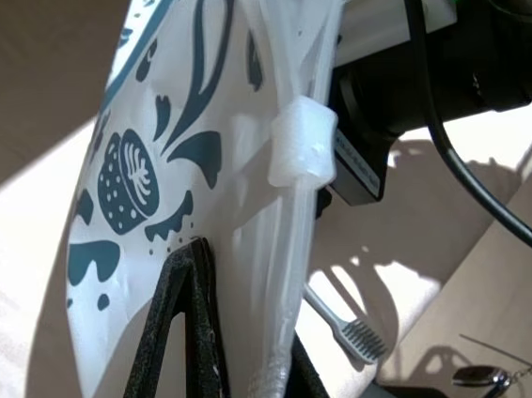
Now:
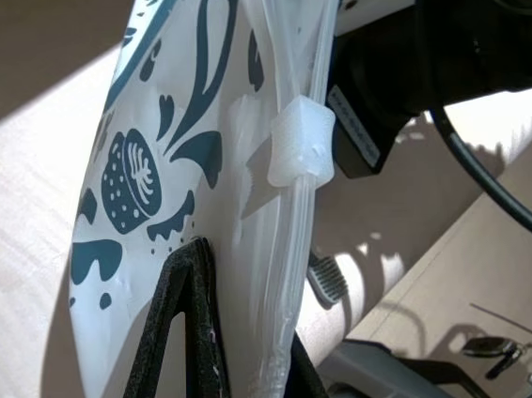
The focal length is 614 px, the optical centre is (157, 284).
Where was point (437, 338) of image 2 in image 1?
[414, 360]
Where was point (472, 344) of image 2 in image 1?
[461, 374]
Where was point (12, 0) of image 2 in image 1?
[9, 56]
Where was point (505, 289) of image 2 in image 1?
[475, 310]
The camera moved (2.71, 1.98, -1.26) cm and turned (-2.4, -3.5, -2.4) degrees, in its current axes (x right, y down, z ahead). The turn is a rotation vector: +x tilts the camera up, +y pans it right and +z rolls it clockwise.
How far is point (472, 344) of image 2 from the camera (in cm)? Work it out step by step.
Match in image 1: (461, 374)
Lens distortion: small
Corrected for the turn = (461, 374) rotated by (2.4, 3.5, 2.4) degrees = (504, 364)
Disparity in x = 504 − 472 = 32 px
Pixels from centre = 504 − 157 = 347 px
Depth = (focal length × move right − pixels from centre × move ahead) / disparity = (614 × 2.71 − 347 × (-1.26)) / 32 = (1663.94 − (-437.22)) / 32 = 2101.16 / 32 = 65.7 cm
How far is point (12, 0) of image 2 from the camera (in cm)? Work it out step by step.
Match in image 1: (9, 56)
Lens distortion: small
Corrected for the turn = (9, 56) rotated by (2.4, 3.5, 2.4) degrees = (56, 24)
Disparity in x = 56 − 12 = 44 px
Pixels from centre = 56 − 157 = -101 px
Depth = (focal length × move right − pixels from centre × move ahead) / disparity = (614 × 2.71 − (-101) × (-1.26)) / 44 = (1663.94 − 127.26) / 44 = 1536.68 / 44 = 34.9 cm
